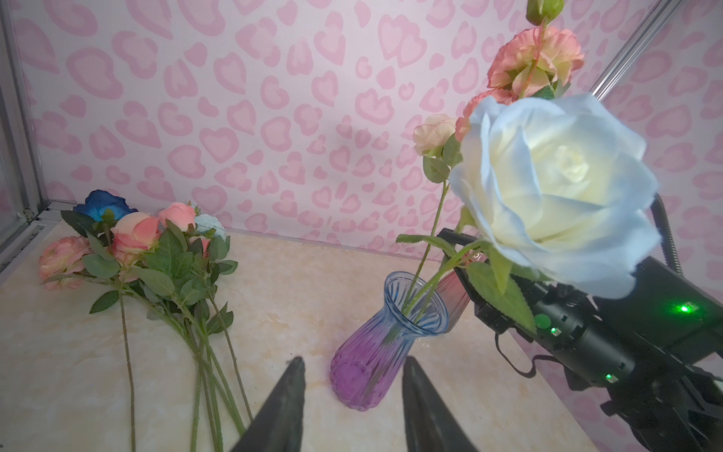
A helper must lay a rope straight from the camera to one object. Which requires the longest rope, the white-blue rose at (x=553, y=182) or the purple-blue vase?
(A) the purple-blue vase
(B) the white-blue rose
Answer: A
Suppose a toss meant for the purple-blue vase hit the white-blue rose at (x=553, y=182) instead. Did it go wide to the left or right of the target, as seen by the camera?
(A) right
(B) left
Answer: A
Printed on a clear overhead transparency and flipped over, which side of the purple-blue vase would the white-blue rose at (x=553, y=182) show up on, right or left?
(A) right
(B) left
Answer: B
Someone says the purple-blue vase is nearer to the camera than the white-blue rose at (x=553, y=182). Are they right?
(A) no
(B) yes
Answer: A
